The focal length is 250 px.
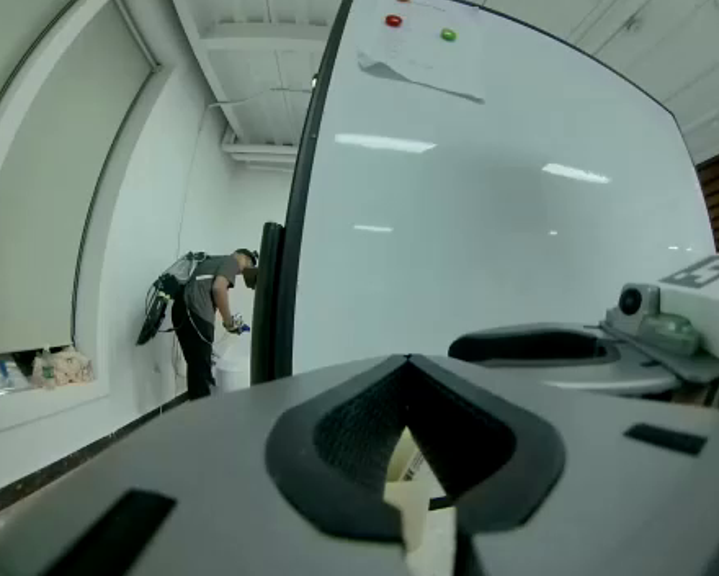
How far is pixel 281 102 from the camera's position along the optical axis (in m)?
1.934

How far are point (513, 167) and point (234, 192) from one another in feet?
10.065

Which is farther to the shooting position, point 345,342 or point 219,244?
point 219,244

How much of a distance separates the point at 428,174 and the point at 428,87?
5.65 inches

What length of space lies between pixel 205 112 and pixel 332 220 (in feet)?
8.789

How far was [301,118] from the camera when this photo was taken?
7.077 ft

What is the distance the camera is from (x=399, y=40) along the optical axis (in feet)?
0.853

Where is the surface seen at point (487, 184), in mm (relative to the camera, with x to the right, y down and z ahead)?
(157, -126, 258)

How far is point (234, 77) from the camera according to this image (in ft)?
5.330

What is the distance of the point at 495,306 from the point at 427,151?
202 millimetres

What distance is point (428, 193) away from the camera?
0.254 meters

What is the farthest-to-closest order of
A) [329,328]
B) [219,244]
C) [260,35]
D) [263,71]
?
[219,244]
[263,71]
[260,35]
[329,328]

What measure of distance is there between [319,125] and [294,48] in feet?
6.008

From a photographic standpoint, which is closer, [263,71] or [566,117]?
[566,117]

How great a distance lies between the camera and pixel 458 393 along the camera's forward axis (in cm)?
7.7

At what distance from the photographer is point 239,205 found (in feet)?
8.778

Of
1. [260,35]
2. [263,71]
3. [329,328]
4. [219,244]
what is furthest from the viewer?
[219,244]

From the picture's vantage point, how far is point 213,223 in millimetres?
2540

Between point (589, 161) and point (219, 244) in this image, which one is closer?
point (589, 161)

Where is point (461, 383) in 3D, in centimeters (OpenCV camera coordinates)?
(3.4, 3.5, 8.1)

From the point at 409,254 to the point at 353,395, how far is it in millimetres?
194

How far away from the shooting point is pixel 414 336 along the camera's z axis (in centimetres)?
24.9

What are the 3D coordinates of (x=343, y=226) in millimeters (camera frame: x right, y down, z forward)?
(-17, -62, 249)
